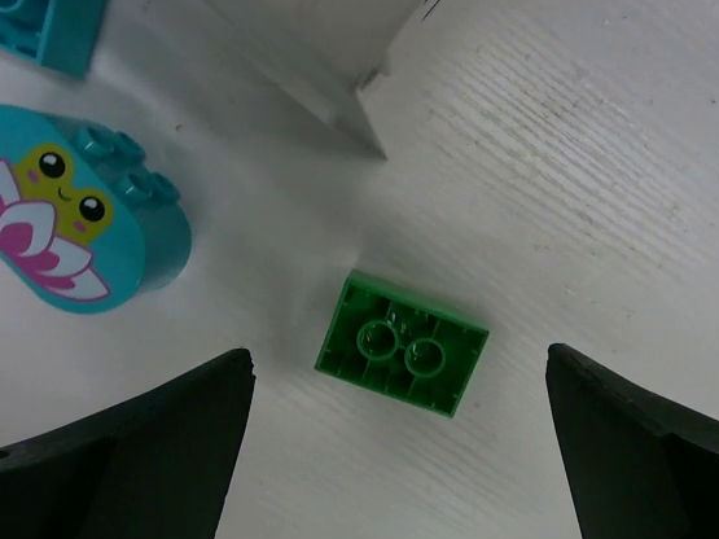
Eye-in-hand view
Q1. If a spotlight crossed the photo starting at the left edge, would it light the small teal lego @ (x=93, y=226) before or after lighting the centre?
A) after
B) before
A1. B)

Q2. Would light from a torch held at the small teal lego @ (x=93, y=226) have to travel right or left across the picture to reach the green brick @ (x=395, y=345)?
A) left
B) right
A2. B)

